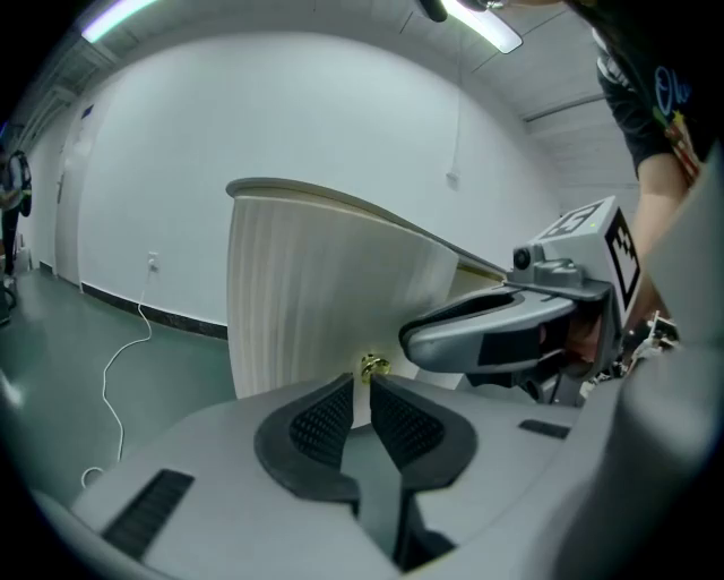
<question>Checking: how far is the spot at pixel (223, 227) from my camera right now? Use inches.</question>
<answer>29.3 in</answer>
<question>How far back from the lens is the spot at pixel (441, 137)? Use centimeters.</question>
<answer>85.1 cm</answer>
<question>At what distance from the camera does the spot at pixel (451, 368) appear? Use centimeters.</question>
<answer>8.8 cm</answer>
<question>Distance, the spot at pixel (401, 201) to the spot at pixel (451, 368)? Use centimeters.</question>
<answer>101.5 cm</answer>
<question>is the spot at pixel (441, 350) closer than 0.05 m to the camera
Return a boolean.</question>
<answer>false</answer>
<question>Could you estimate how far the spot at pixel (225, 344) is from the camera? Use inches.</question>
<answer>31.0 in</answer>
